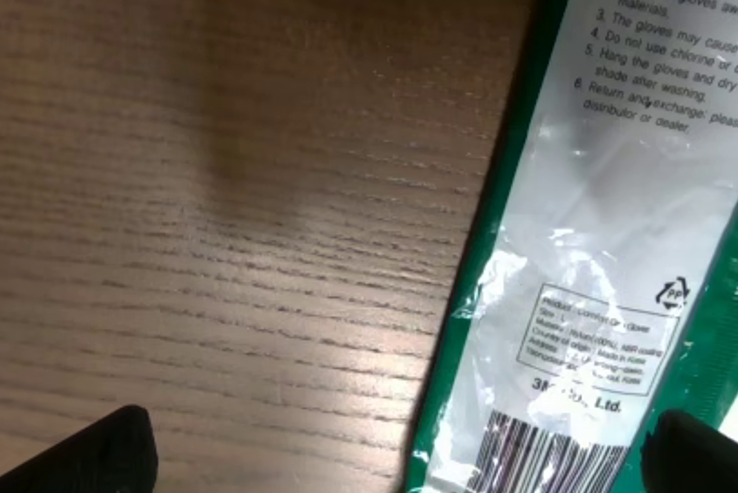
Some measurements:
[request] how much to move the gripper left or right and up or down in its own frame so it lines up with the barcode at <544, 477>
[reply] right 3.9 cm, down 5.1 cm
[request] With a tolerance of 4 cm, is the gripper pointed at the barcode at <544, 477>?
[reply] no
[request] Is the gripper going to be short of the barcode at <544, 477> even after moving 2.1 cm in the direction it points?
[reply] yes
